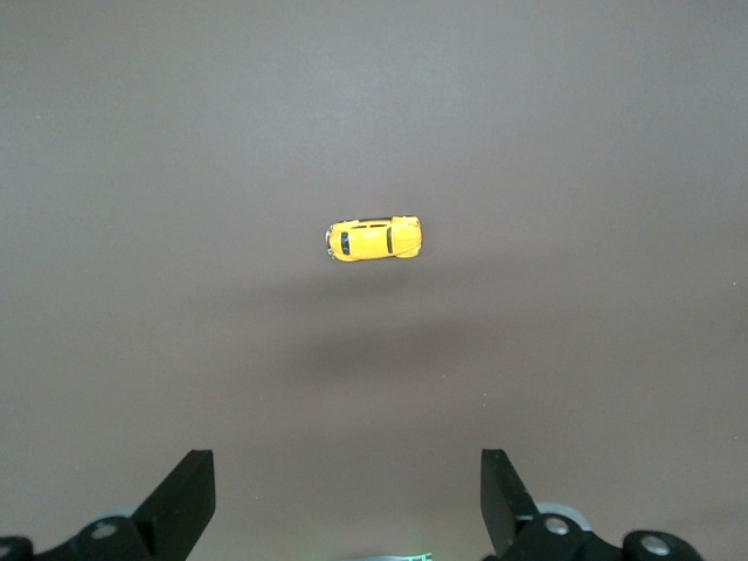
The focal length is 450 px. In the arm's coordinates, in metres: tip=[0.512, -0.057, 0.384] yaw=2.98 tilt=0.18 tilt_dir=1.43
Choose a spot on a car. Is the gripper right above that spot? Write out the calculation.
Car: at (374, 239)
Going straight down, the gripper lands at: (366, 254)
Gap right in the picture ≈ 0.009 m
Gap up in the picture ≈ 0.019 m
Picture right, in the arm's axes = (cos(yaw), sin(yaw)) = (cos(2.98), sin(2.98)) = (-0.987, 0.161)
Picture up, in the arm's axes = (-sin(yaw), cos(yaw)) = (-0.161, -0.987)
Move = gap right * picture right + gap up * picture up = 0.009 * (-0.987, 0.161) + 0.019 * (-0.161, -0.987) = (-0.012, -0.017) m
Target = tip + move = (0.512, -0.057) + (-0.012, -0.017) = (0.500, -0.074) m
Length of the move = sqrt((-0.012)^2 + (-0.017)^2) = 0.021 m
Lined up (within 0.02 m)? 0.021 >= 0.02, so no
